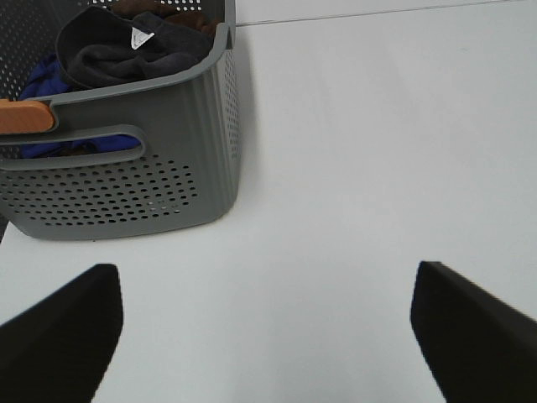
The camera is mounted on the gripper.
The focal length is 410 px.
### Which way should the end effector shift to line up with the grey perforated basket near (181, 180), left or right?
Left

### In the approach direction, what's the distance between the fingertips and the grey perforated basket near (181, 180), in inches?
About 9.8 inches

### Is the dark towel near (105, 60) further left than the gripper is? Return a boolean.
True

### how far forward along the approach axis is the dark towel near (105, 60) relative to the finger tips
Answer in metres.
About 0.371 metres

